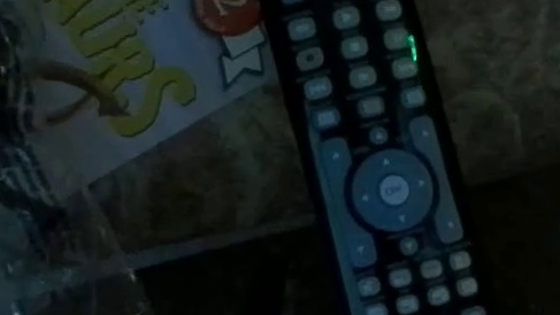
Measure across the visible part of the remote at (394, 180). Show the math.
Physical size: about 4.6 cm
Opposite edges: (314, 202), (456, 164)
Size in the image = sqrt((456 - 314)^2 + (202 - 164)^2) = 147 px
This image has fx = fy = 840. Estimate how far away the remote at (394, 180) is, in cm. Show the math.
Distance from the camera = focal length * physical size / size in the image = 840 * 4.6 / 147 = 26.3 cm
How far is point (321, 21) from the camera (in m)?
0.261
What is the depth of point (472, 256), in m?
0.264
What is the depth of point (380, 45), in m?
0.264
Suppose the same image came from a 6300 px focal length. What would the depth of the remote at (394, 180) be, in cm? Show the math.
Distance from the camera = focal length * physical size / size in the image = 6300 * 4.6 / 147 = 197.1 cm
